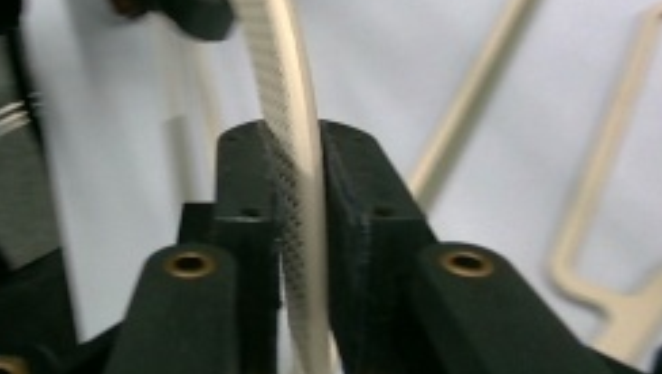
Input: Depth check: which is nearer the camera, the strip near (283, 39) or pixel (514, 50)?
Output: The strip near (283, 39).
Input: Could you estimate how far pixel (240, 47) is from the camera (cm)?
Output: 31 centimetres.
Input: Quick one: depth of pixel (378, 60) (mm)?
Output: 292 millimetres.
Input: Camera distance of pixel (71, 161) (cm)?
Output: 29 centimetres.
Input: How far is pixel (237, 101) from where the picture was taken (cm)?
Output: 29 centimetres.
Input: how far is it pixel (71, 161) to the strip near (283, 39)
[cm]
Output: 23 centimetres.
